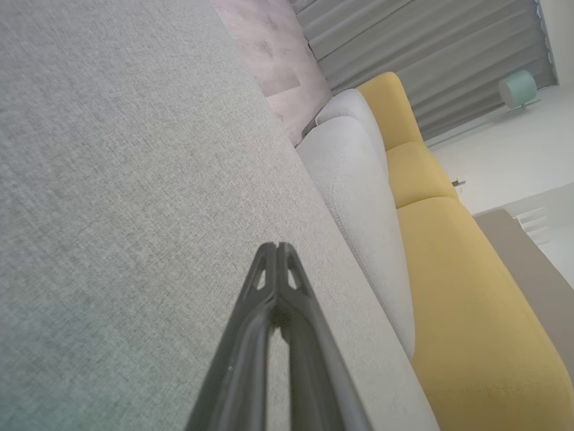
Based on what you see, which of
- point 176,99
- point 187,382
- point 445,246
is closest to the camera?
point 187,382

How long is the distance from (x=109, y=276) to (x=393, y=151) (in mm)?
2777

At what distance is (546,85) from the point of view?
9.960ft

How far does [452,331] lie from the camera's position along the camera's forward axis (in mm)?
865

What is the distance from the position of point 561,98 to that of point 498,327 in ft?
9.835

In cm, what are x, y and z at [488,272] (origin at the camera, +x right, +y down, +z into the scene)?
(70.0, 19.7, 102.6)

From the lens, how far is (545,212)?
5.624 ft

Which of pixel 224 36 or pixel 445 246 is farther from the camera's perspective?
pixel 445 246

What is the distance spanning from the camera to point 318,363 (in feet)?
0.199

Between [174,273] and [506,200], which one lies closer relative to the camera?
[174,273]

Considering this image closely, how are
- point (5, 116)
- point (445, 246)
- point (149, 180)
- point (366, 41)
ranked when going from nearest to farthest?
point (5, 116) → point (149, 180) → point (445, 246) → point (366, 41)

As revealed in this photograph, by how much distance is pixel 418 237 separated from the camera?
1.368m

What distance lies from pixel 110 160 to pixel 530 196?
7.178ft

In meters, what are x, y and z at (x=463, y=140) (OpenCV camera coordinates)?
(1.731, -0.730, 2.946)

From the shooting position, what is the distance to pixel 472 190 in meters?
2.107

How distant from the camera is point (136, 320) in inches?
4.71

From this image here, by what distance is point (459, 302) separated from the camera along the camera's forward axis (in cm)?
94.8

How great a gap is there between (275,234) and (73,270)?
0.500 feet

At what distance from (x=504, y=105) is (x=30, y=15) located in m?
4.069

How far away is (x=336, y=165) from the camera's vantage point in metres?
0.798

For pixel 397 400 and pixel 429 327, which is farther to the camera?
pixel 429 327

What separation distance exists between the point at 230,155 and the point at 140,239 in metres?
0.112

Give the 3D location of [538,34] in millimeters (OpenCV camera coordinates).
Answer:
(2426, -1749, 2855)
